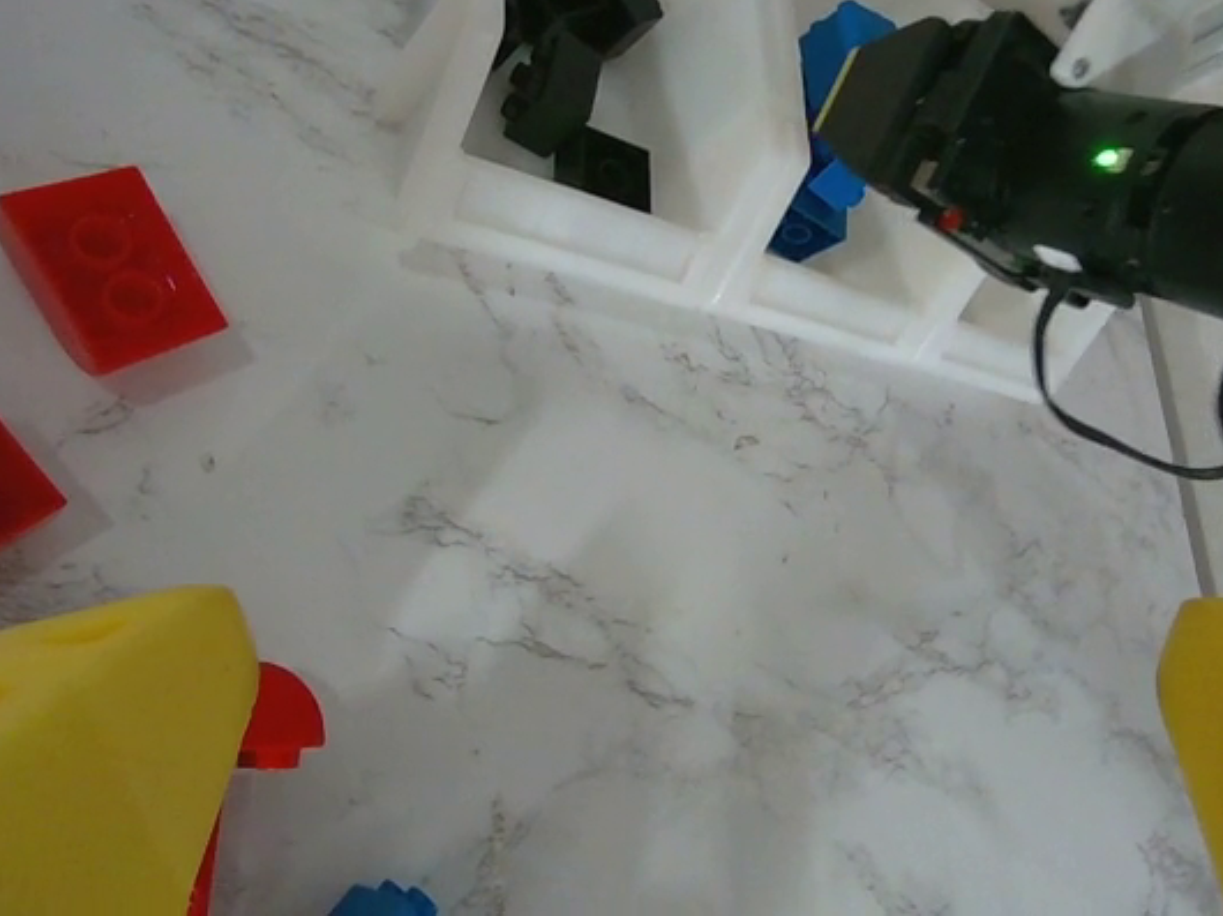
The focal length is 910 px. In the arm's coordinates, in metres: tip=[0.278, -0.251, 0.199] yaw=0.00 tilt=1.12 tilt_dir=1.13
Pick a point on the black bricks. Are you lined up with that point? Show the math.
Black bricks: at (566, 63)
Where the gripper would land if it went straight down: (213, 706)
Gap right in the picture ≈ 0.059 m
Gap up in the picture ≈ 0.218 m
Picture right, in the arm's axes = (cos(yaw), sin(yaw)) = (cos(0.00), sin(0.00)) = (1.000, 0.000)
Picture up, in the arm's axes = (-sin(yaw), cos(yaw)) = (0.000, 1.000)
Move = gap right · picture right + gap up · picture up = 0.059 · (1.000, 0.000) + 0.218 · (0.000, 1.000) = (0.059, 0.218) m
New position = tip + move = (0.278, -0.251) + (0.059, 0.218) = (0.337, -0.033) m
Distance to move = √(0.059² + 0.218²) = 0.226 m
Lined up (within 0.02 m)? 0.226 ≥ 0.02, so no
